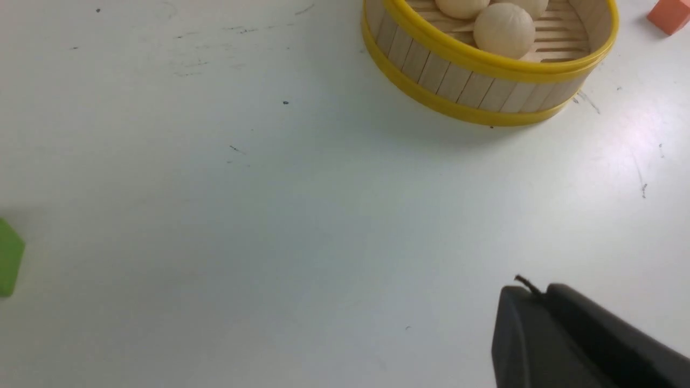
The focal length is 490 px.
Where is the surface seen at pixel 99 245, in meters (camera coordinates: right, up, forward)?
(-0.153, -0.028, 0.302)

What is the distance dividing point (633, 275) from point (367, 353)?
0.217 m

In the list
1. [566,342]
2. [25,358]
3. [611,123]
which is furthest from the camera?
[611,123]

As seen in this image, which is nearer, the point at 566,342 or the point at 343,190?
the point at 566,342

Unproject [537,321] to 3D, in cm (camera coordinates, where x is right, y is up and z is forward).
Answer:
(3.8, -2.4, 9.9)

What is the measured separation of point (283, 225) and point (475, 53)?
0.191m

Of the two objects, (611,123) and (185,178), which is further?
(611,123)

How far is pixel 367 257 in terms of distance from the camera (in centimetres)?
33.2

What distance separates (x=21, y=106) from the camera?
1.132ft

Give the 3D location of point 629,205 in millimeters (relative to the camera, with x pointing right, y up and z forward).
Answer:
(233, -5, 404)

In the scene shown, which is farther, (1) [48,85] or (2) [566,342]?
(1) [48,85]

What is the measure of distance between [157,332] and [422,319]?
16.1 cm

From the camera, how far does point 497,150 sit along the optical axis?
41.0 centimetres

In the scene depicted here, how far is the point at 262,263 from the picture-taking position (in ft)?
1.035

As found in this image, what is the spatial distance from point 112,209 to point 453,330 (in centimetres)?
23.4

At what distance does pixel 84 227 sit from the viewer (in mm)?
307

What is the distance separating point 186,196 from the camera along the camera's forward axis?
33.1cm

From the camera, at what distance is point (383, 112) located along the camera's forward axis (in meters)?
0.408

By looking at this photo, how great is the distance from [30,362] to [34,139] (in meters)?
0.154

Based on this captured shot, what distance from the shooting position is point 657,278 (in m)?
0.369

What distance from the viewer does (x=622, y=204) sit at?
0.403m

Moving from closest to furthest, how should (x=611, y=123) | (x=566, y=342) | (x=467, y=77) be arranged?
(x=566, y=342)
(x=467, y=77)
(x=611, y=123)

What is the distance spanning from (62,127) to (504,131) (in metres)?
0.345
